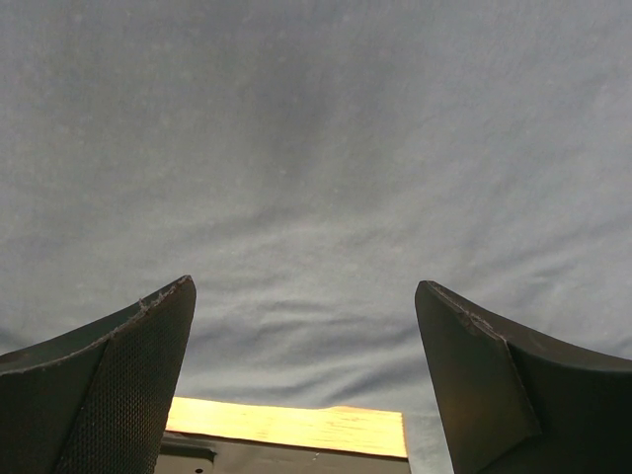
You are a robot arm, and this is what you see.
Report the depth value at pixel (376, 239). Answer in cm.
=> Approx. 23.8 cm.
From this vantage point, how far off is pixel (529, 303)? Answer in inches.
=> Approx. 11.0 in.
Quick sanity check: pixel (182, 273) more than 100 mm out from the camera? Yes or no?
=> Yes.
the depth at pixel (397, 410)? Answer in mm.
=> Approx. 312 mm.
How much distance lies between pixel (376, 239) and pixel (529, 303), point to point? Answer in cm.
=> Approx. 13.3 cm.
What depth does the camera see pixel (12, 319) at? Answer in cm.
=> Approx. 23.0 cm.
